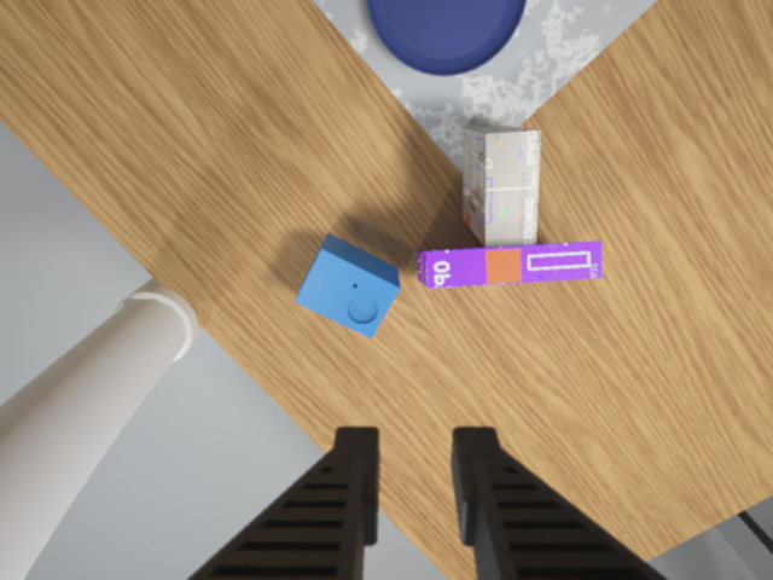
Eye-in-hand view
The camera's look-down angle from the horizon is 70 degrees.
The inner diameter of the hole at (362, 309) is 32 millimetres.
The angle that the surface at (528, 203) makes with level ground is 0 degrees.
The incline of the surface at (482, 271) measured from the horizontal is 16 degrees.
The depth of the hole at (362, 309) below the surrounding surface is 6 millimetres.
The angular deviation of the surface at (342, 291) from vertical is 90 degrees.
